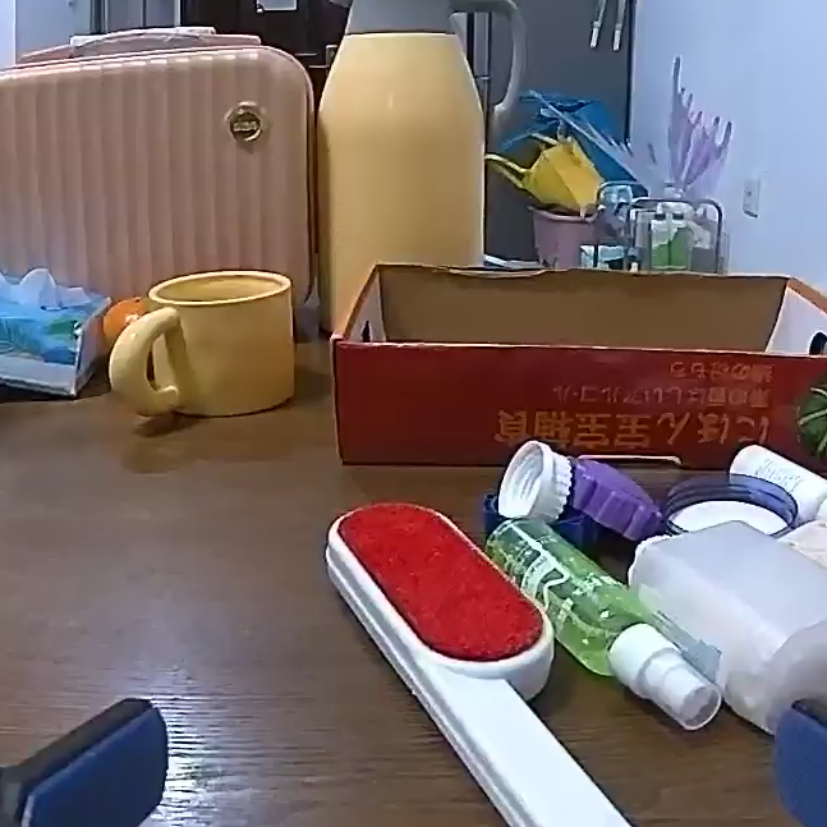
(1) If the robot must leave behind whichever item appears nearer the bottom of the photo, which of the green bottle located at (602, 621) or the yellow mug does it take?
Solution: the yellow mug
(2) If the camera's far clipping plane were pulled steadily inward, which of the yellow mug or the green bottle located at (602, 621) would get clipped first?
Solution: the yellow mug
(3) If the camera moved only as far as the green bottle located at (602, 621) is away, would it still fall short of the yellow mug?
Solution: yes
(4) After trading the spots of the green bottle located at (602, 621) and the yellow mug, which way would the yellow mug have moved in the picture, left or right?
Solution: right
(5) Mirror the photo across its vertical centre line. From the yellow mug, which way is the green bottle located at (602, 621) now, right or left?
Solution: left
